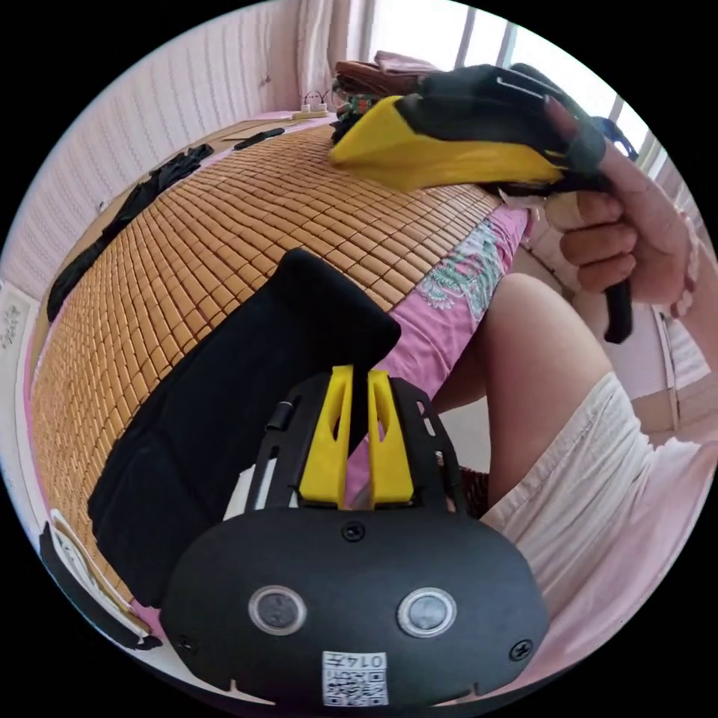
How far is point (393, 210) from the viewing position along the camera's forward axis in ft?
1.099

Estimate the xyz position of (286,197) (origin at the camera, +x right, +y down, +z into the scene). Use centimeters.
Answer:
(-16.0, -35.5, 34.0)

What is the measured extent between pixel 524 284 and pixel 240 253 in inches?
19.52

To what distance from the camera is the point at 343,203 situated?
33.3cm

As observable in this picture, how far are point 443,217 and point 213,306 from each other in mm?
442

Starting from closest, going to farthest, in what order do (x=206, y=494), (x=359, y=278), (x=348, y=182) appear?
1. (x=206, y=494)
2. (x=359, y=278)
3. (x=348, y=182)

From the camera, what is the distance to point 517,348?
25.3 cm

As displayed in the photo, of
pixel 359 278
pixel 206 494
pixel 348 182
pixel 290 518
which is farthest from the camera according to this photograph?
pixel 348 182

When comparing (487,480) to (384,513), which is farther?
(487,480)

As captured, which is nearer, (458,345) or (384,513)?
(384,513)

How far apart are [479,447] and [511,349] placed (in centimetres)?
71.0

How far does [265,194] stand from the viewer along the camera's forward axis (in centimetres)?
34.5

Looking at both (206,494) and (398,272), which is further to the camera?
(398,272)

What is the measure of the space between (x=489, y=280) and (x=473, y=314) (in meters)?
0.092

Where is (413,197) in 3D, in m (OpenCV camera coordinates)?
(0.111, -0.361, 0.358)

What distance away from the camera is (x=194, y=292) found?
0.848 ft

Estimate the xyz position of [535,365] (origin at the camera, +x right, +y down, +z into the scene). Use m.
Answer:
(0.226, -0.002, 0.220)

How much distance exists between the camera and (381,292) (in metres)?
0.272

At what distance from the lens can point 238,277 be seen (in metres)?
0.270

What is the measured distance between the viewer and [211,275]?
270 millimetres

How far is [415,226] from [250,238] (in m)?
0.294

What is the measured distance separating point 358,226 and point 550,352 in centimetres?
34.7

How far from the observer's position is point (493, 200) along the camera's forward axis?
1.319 ft
